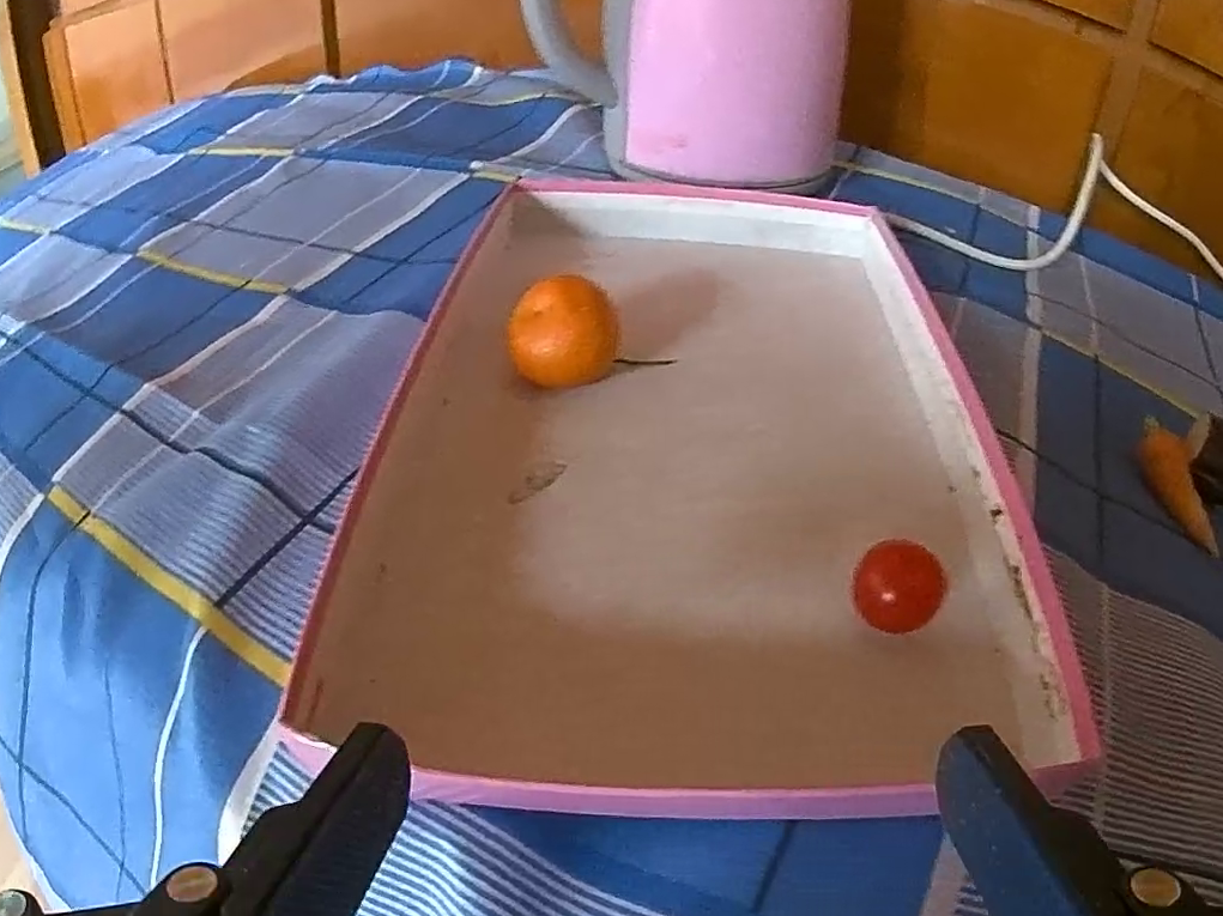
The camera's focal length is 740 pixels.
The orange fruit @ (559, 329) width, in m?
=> approx. 0.039 m
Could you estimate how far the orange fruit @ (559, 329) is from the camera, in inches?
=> approx. 9.6 in
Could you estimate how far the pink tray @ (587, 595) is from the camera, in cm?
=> approx. 20.4 cm
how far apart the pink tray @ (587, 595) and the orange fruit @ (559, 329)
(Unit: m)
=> approx. 0.096 m
